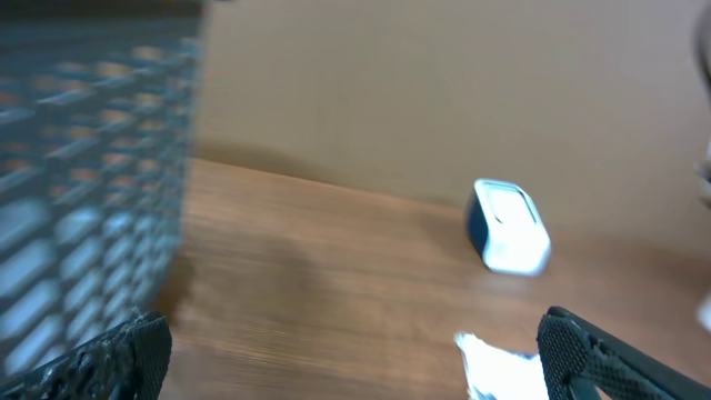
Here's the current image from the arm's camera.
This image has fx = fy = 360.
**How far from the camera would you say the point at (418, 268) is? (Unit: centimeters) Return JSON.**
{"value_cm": 48.2}

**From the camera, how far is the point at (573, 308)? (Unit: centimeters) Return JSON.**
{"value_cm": 47.1}

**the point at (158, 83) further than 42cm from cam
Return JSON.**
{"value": false}

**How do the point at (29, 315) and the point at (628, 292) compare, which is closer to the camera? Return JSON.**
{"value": "point at (29, 315)"}

